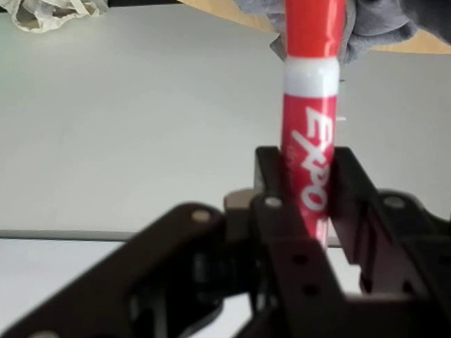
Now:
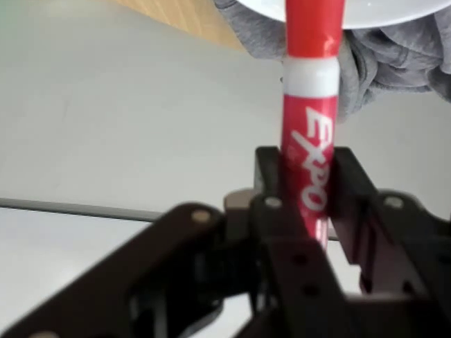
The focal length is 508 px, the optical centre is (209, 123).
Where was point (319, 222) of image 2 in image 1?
moved
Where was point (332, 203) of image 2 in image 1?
on the gripper
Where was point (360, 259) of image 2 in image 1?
on the gripper
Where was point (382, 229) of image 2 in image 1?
on the gripper
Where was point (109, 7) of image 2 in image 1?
[101, 38]
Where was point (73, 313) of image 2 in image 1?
on the gripper
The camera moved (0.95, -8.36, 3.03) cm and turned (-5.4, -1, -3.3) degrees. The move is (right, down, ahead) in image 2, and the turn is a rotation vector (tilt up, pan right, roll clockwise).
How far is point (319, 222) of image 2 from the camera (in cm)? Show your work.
Match in image 1: it moved, so can't triangulate
Depth ≈ 16.2 cm
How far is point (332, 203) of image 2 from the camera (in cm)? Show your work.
Match in image 1: it moves with the camera, so can't triangulate
Depth ≈ 16.2 cm
